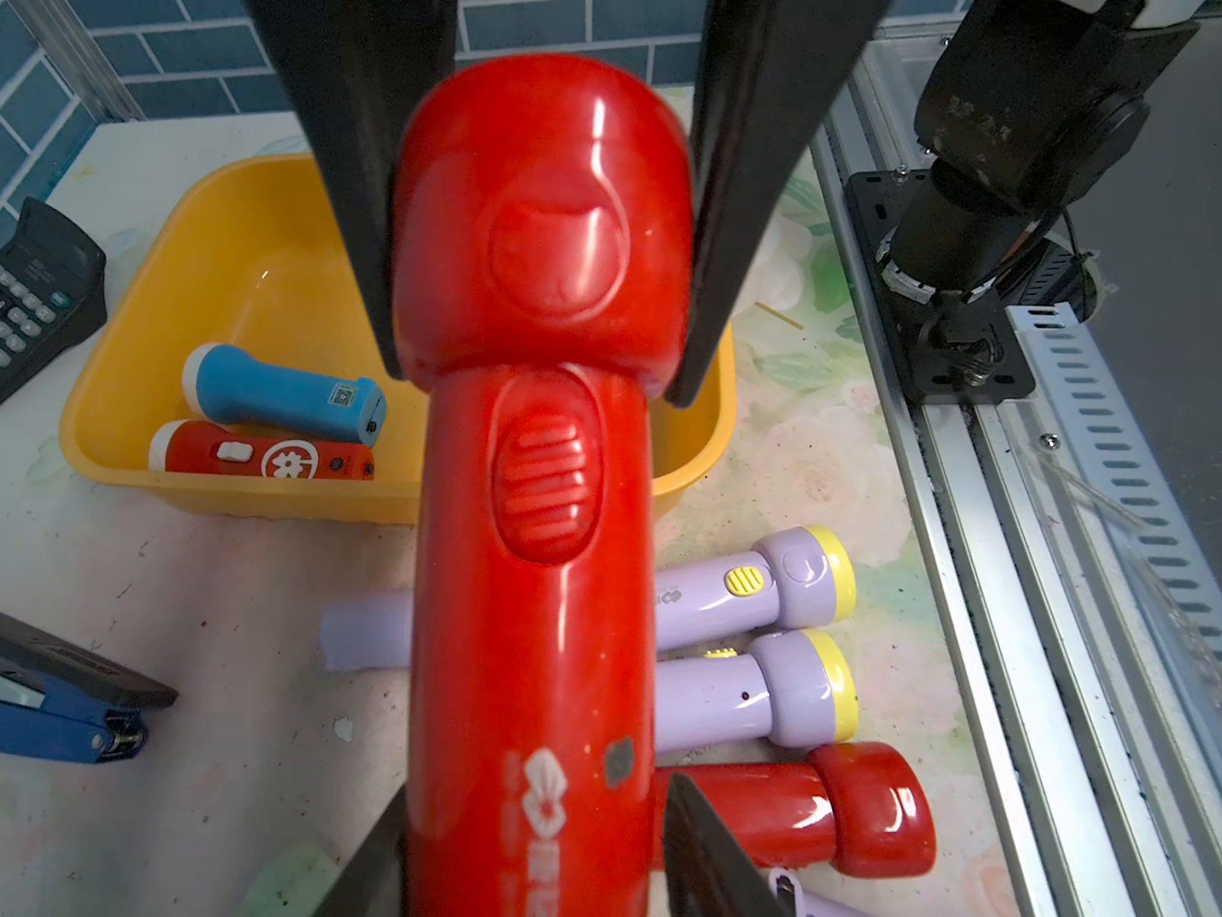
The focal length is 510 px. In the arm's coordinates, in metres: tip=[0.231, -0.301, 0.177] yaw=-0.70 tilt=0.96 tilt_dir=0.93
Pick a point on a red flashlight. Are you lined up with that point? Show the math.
Red flashlight: pixel (535, 556)
Spot straight below the gripper: (545, 782)
Gap right in the image ≈ 0.003 m
Gap up in the image ≈ 0.022 m
Image right, in the arm's axes = (cos(yaw), sin(yaw)) = (cos(-0.70), sin(-0.70)) = (0.765, -0.644)
Image up, in the arm's axes = (-sin(yaw), cos(yaw)) = (0.644, 0.765)
Move = gap right * image right + gap up * image up = 0.003 * (0.765, -0.644) + 0.022 * (0.644, 0.765) = (0.016, 0.015) m
New position = tip + move = (0.231, -0.301) + (0.016, 0.015) = (0.247, -0.286) m
Distance to move = sqrt(0.016^2 + 0.015^2) = 0.022 m
Lined up (within 0.02 m)? 0.022 >= 0.02, so no
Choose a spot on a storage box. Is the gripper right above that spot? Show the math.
Storage box: pixel (130, 318)
Spot straight below the gripper: (545, 782)
Gap right in the image ≈ -0.251 m
Gap up in the image ≈ 0.227 m
Image right, in the arm's axes = (cos(yaw), sin(yaw)) = (cos(-0.70), sin(-0.70)) = (0.765, -0.644)
Image up, in the arm's axes = (-sin(yaw), cos(yaw)) = (0.644, 0.765)
Move = gap right * image right + gap up * image up = -0.251 * (0.765, -0.644) + 0.227 * (0.644, 0.765) = (-0.046, 0.335) m
New position = tip + move = (0.231, -0.301) + (-0.046, 0.335) = (0.185, 0.034) m
Distance to move = sqrt((-0.046)^2 + 0.335^2) = 0.338 m
Lined up (within 0.02 m)? 0.338 >= 0.02, so no
